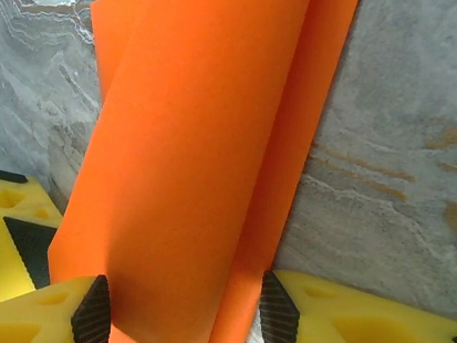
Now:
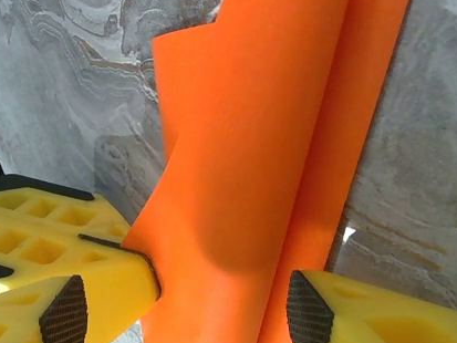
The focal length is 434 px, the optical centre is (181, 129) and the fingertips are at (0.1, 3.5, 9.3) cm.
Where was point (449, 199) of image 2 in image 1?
[416, 117]
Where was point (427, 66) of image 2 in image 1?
out of view
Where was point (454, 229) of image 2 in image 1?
[421, 151]
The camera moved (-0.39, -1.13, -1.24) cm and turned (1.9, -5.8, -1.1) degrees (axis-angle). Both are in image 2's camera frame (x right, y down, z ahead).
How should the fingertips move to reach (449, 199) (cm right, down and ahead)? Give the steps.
Same point in image 1: (416, 117)
Lens distortion: small
With the camera's turn undone = (416, 117) rotated by (-1.9, 5.8, 1.1) degrees = (476, 136)
Parallax in y = 136 − 199 = -63 px
Pixels from centre = 136 − 129 = 7 px
Depth = (focal length × move down − pixels from centre × move ahead) / parallax = (434 × (-1.13) − 7 × (-1.24)) / (-63) = (-490.42 − (-8.68)) / (-63) = -481.74 / (-63) = 7.6 cm
Right of the camera = (x − centre x) × depth / focal length = (449 − 181) × 7.6 / 434 = 4.7 cm
Down from the camera = (y − centre y) × depth / focal length = (199 − 129) × 7.6 / 434 = 1.2 cm
From the fingertips = (right, down, depth) − fingertips = (4.7, 1.2, 7.6) − (0.1, 3.5, 9.3) = (4.6, -2.3, -1.7) cm
Would the fingertips close on that exact spot? no
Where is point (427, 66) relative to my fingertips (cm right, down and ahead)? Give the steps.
Same point in image 1: out of view, so can't triangulate
Depth by eye ≈ 7.5 cm
Right of the camera = (x − centre x) × depth / focal length = (427 − 181) × 7.5 / 434 = 4.3 cm
Down from the camera = (y − centre y) × depth / focal length = (66 − 129) × 7.5 / 434 = -1.1 cm
From the fingertips = (right, down, depth) − fingertips = (4.3, -1.1, 7.5) − (0.1, 3.5, 9.3) = (4.2, -4.6, -1.8) cm
Would the fingertips close on that exact spot? no
